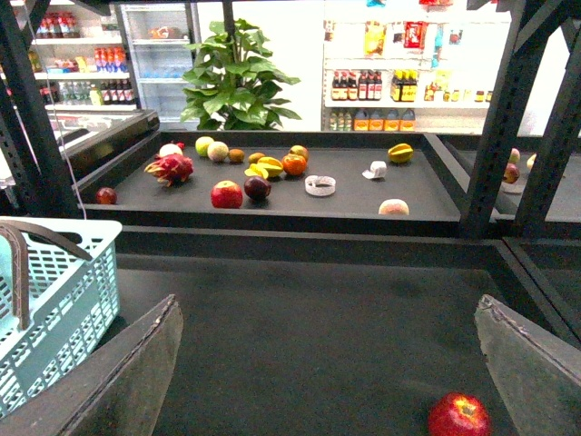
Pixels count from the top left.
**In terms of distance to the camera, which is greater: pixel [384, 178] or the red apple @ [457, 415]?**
pixel [384, 178]

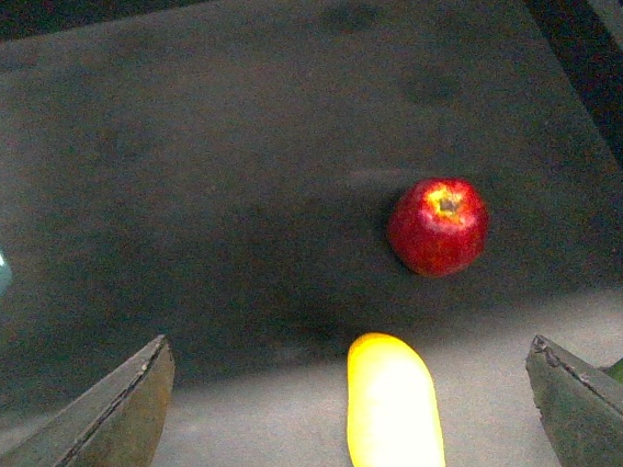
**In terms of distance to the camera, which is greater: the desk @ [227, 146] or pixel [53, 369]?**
desk @ [227, 146]

